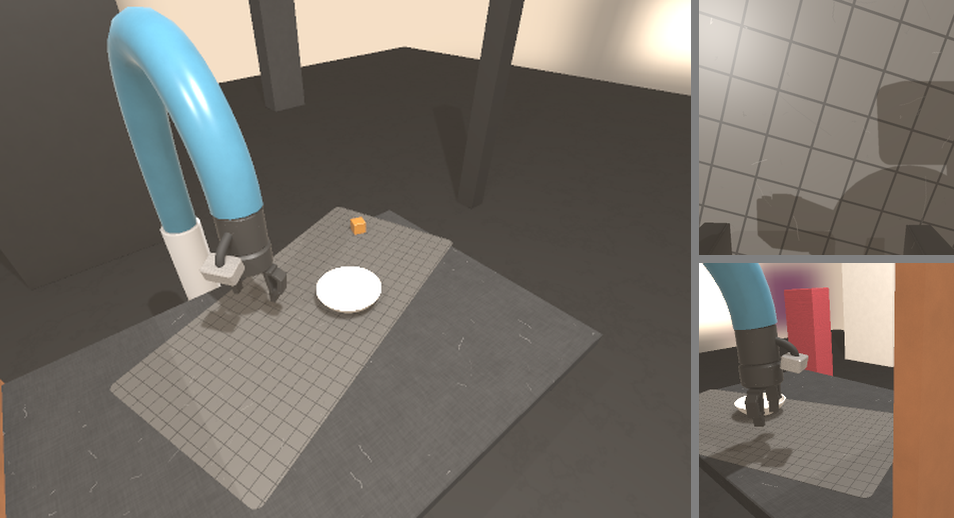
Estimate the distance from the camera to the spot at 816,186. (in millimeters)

Depth: 148 mm.

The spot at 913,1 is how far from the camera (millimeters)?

About 134 mm from the camera.

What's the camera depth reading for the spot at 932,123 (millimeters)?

Approximately 144 mm.

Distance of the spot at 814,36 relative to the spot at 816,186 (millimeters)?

Somewhere around 72 mm.

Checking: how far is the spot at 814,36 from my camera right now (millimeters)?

The camera is 136 mm from the spot at 814,36.

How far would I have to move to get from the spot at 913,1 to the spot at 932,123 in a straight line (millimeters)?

approx 57 mm

